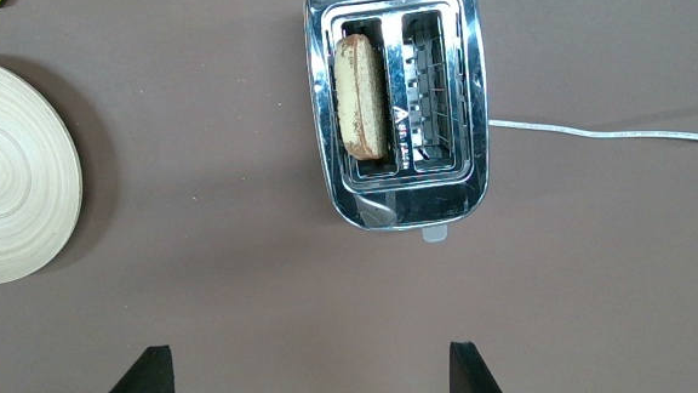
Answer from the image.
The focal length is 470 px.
The camera is separated from the toaster near [396, 89] by 41.5 cm.
The longest visible dimension of the toast near [361, 96] is 10.7 cm.
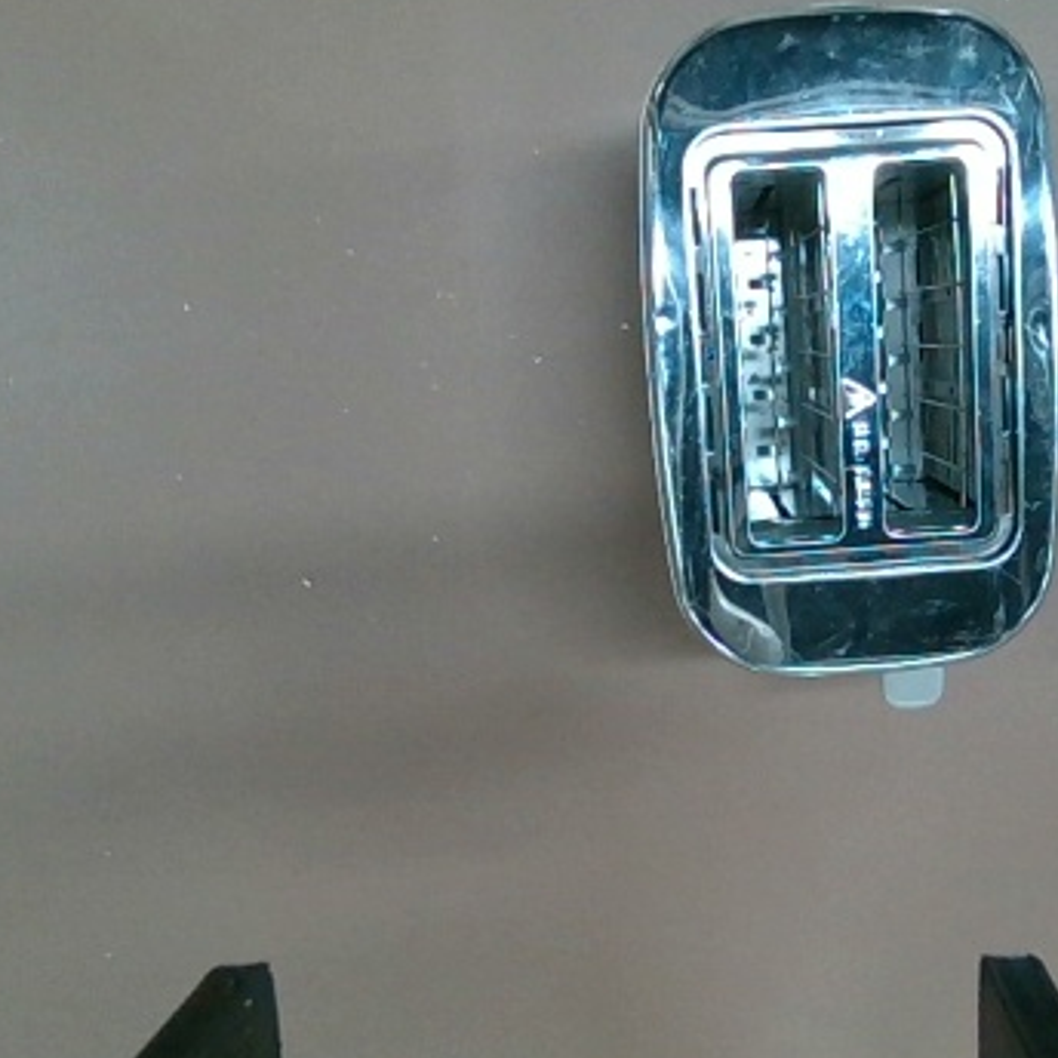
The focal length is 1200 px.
The camera is separated from the steel two-slot toaster near [850, 327] by 44.3 cm.
The longest visible dimension of the steel two-slot toaster near [850, 327] is 24.5 cm.
